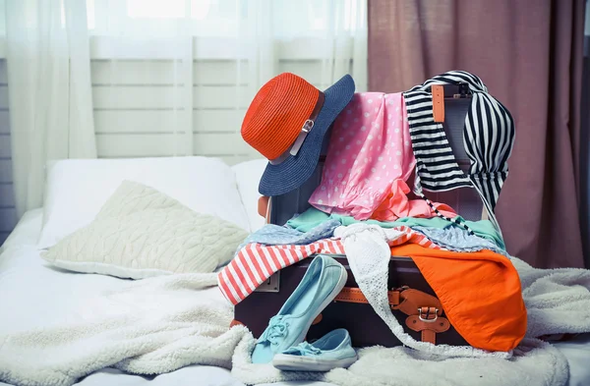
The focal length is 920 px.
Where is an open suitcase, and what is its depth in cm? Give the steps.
Position in the image: (401, 267)
Endpoints: (256, 336), (470, 102)
Apparent size = √((470 − 256)² + (336 − 102)²) = 317 px
Actual size ≈ 58.9 cm
Depth = focal length × actual size / apparent size = 920 × 58.9 / 317 = 170.9 cm
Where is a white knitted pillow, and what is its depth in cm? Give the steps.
Position in the image: (147, 238)
Endpoints: (43, 253), (246, 234)
Apparent size = √((246 − 43)² + (253 − 234)²) = 204 px
Actual size ≈ 46.8 cm
Depth = focal length × actual size / apparent size = 920 × 46.8 / 204 = 211.1 cm
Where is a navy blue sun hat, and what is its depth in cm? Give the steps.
Position in the image: (292, 128)
Endpoints: (261, 193), (345, 75)
Apparent size = √((345 − 261)² + (193 − 75)²) = 145 px
Actual size ≈ 30.3 cm
Depth = focal length × actual size / apparent size = 920 × 30.3 / 145 = 192.2 cm
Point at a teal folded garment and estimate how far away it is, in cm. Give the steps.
Position in the image: (441, 223)
Endpoints: (287, 221), (500, 235)
Apparent size = √((500 − 287)² + (235 − 221)²) = 213 px
Actual size ≈ 43.3 cm
Depth = focal length × actual size / apparent size = 920 × 43.3 / 213 = 187.0 cm
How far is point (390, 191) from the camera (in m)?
1.911
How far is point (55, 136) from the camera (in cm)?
272.9
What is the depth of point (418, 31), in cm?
276.3
